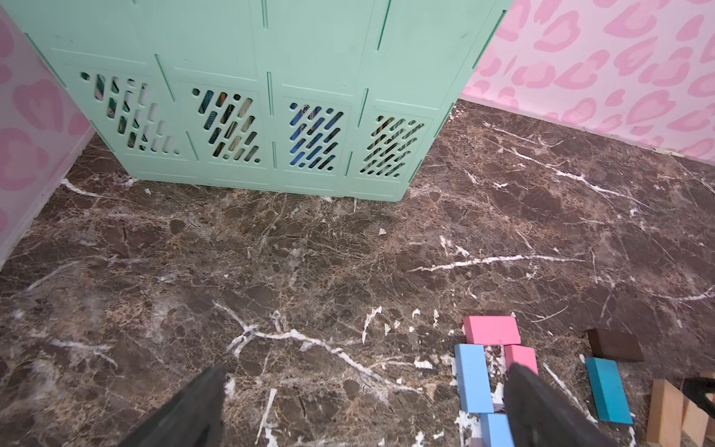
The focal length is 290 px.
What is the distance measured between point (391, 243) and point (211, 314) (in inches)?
8.29

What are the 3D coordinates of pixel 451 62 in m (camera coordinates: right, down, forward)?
(0.075, -0.120, 0.226)

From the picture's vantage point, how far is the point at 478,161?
46.7 centimetres

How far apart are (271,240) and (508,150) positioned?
0.414 m

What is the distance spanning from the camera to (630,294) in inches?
16.03

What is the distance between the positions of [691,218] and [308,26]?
2.340ft

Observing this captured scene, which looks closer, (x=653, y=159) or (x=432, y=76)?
(x=432, y=76)

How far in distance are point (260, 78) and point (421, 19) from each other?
0.431 feet

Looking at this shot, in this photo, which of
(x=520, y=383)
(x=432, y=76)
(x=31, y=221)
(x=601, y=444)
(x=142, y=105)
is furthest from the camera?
(x=31, y=221)

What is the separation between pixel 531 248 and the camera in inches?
16.16

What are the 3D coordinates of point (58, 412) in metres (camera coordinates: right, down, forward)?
(-0.242, 0.144, 0.249)

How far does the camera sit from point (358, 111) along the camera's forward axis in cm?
26.7

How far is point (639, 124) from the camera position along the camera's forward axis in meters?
0.571

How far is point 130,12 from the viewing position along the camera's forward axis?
0.196 metres

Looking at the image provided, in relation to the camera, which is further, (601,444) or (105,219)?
(105,219)

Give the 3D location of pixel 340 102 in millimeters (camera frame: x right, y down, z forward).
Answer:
(-14, -101, 258)

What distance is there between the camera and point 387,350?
316 millimetres

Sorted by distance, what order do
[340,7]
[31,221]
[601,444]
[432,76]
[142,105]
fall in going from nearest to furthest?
[601,444], [340,7], [432,76], [142,105], [31,221]

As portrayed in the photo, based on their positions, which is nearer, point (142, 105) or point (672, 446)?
point (142, 105)

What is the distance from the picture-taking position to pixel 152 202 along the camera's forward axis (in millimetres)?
339

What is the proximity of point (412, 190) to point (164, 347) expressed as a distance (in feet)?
1.078

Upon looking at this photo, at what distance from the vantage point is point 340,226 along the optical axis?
370 mm

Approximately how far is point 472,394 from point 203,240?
325 millimetres
